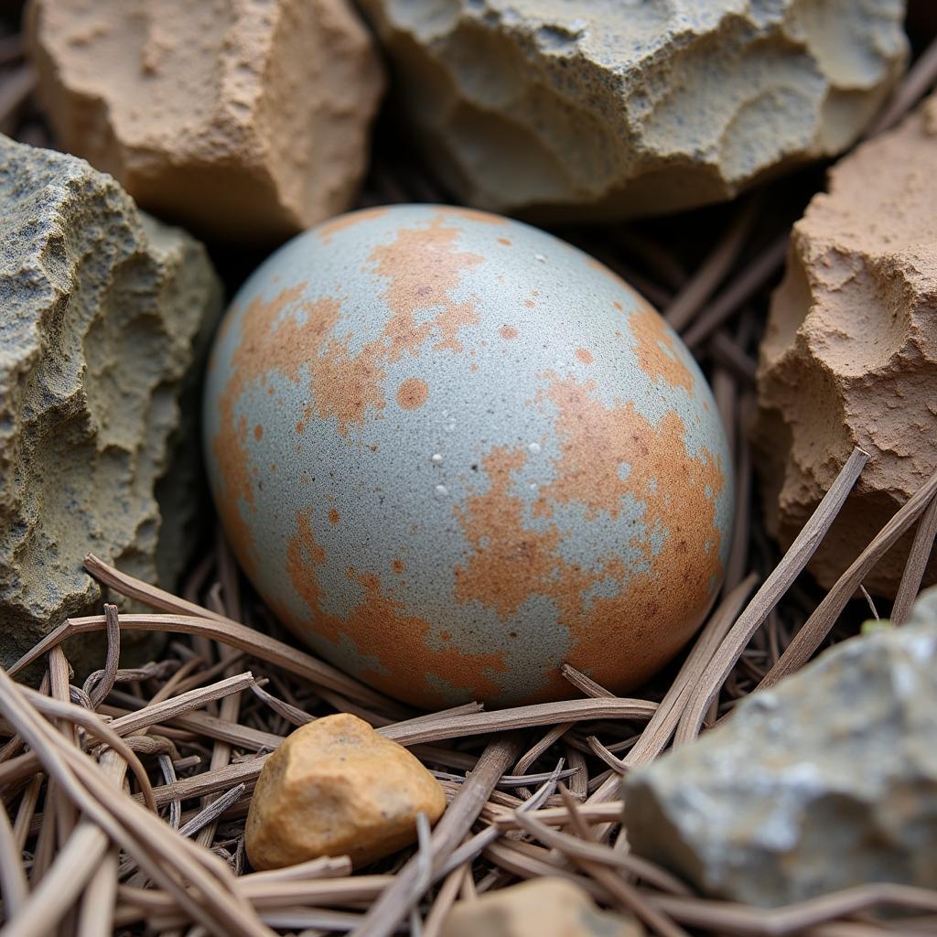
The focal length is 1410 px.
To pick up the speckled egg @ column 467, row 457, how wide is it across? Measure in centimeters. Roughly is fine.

Best guess: 4 centimeters.

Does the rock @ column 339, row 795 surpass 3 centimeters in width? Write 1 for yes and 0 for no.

0

